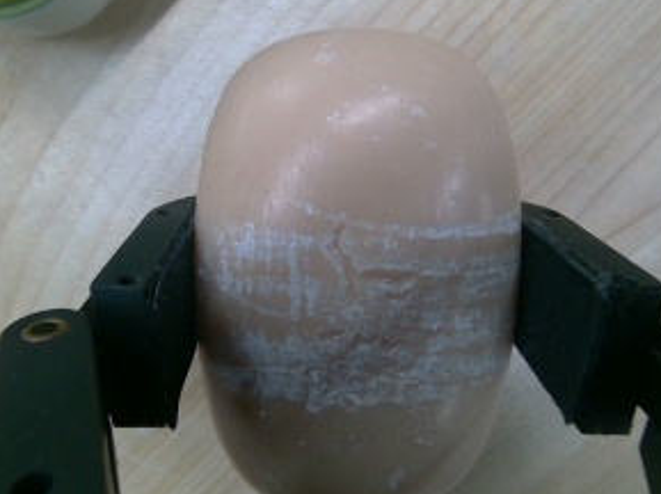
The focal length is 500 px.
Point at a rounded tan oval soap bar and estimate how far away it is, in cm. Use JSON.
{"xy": [357, 227], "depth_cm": 6.6}
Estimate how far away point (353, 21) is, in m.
0.12
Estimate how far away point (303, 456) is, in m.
0.08
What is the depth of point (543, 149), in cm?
12.7
